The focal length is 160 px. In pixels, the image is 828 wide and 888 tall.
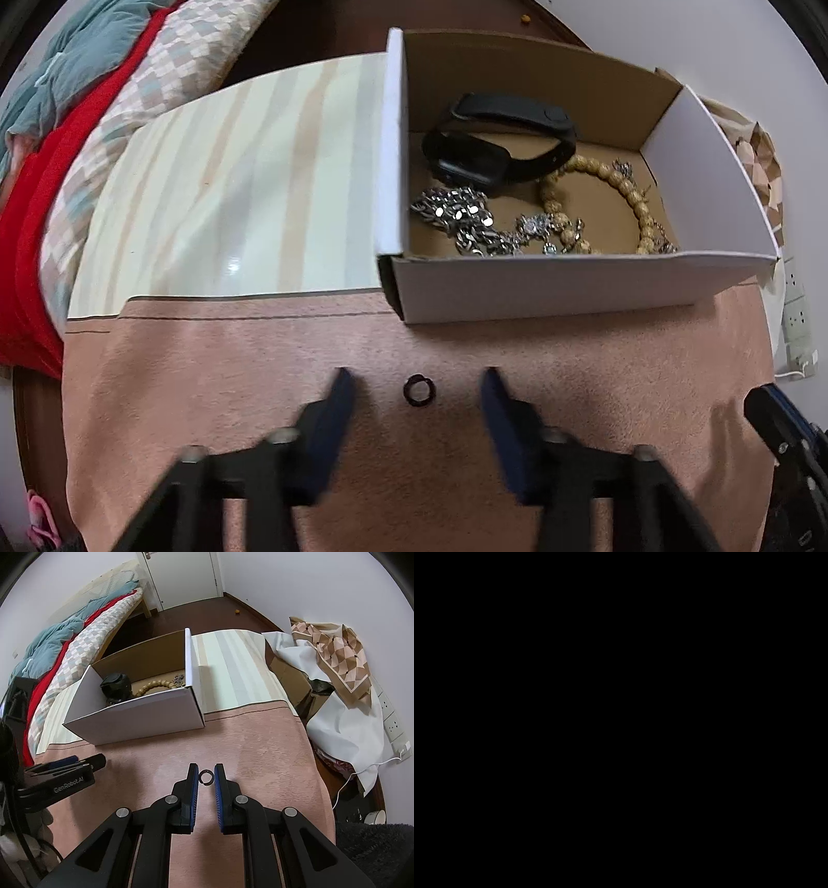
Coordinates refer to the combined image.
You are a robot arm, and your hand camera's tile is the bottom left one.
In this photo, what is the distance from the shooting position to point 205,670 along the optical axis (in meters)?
0.24

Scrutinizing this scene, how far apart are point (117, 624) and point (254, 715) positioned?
1.07 metres

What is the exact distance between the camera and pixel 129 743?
19.7cm

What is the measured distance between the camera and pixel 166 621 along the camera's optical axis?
1441 millimetres

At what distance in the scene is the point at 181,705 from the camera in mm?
149

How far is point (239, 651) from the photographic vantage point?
9.94 inches

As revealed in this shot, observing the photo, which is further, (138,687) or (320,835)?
(138,687)

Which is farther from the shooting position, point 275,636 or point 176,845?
point 275,636

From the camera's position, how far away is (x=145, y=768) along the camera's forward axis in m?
0.18

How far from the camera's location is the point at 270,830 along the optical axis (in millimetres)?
61

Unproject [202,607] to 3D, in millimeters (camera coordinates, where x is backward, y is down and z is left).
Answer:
(-1500, -1423, 37)

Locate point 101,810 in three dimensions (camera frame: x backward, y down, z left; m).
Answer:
(-0.156, 0.109, 0.136)

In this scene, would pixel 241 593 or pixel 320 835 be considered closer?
pixel 320 835

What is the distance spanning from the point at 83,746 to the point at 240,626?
4.459 ft

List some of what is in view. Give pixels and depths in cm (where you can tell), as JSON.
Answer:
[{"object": "white sheet", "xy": [344, 727]}, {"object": "wall socket strip", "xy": [396, 727]}, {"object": "patterned cloth", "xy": [336, 653]}, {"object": "striped tabletop", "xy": [233, 668], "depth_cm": 23.3}, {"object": "box", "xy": [135, 718], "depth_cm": 15.6}, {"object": "silver ring", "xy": [206, 777]}]

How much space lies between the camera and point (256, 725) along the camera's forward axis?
0.18m

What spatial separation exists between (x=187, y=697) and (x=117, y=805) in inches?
6.07

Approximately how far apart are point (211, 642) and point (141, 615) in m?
2.16
